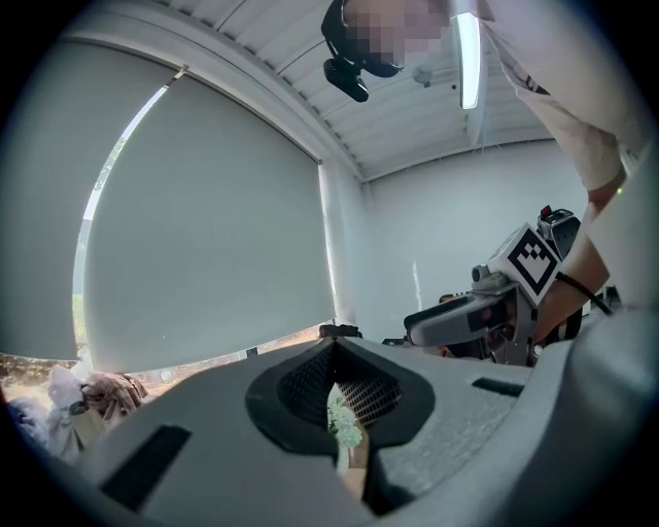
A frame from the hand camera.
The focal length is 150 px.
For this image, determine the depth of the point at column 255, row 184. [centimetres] 102.7 centimetres
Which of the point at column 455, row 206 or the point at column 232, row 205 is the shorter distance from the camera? the point at column 232, row 205
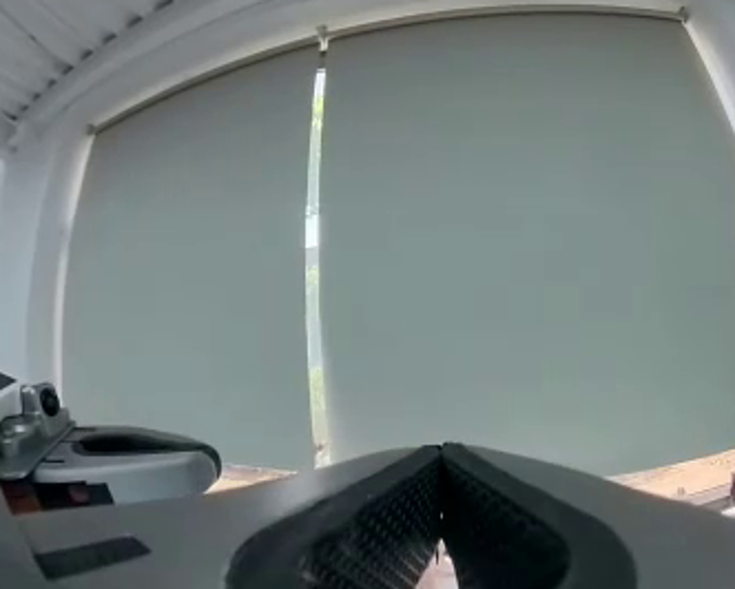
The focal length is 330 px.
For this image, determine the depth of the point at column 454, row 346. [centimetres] 106.4 centimetres
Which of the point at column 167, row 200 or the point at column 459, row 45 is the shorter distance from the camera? the point at column 459, row 45
